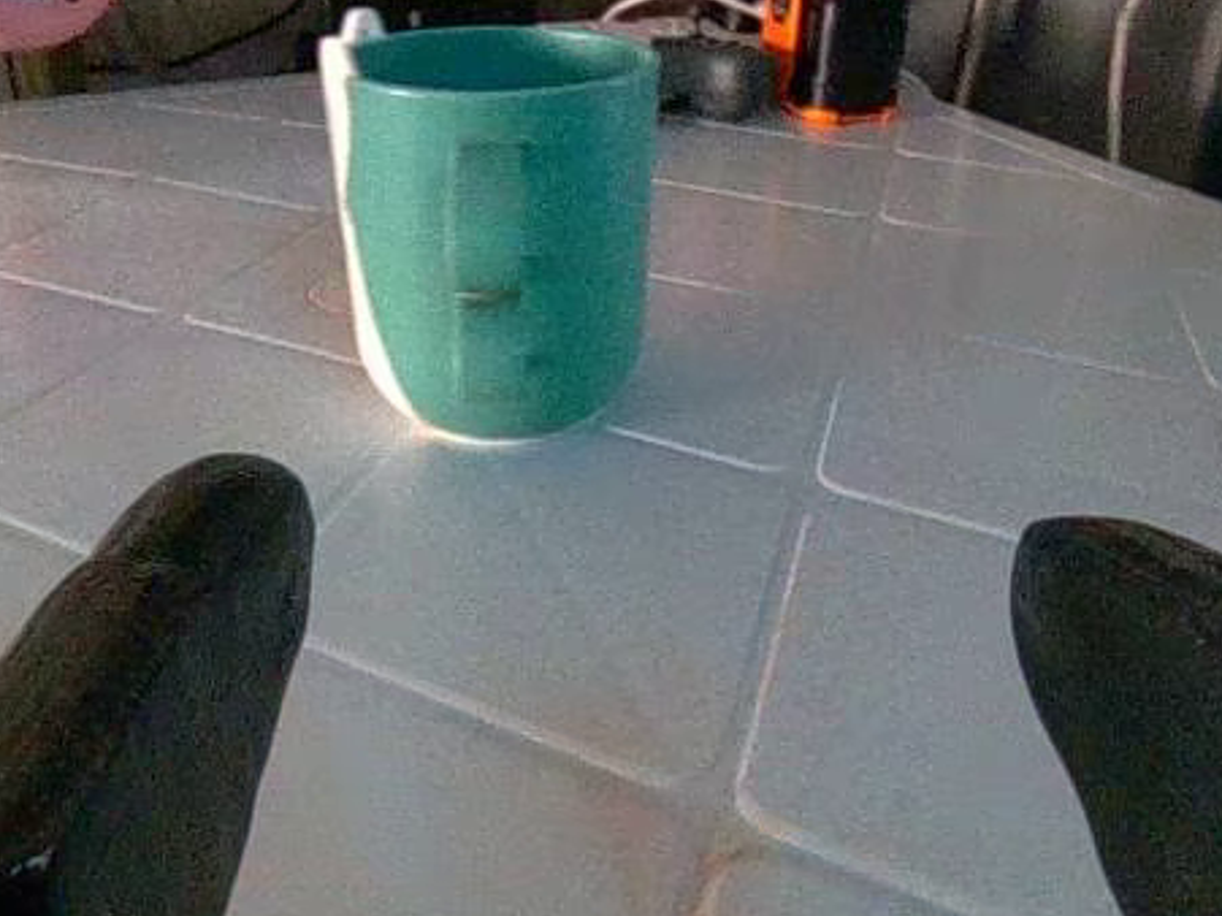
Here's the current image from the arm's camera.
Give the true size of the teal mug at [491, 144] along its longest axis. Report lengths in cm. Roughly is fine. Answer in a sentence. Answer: Lengthwise, the teal mug at [491, 144] comes in at around 11 cm.
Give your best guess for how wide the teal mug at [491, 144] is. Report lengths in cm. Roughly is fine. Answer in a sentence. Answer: Measured across, the teal mug at [491, 144] comes to 8 cm.
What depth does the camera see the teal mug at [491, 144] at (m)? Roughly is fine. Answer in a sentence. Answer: The teal mug at [491, 144] appears at a camera distance of 0.24 m.
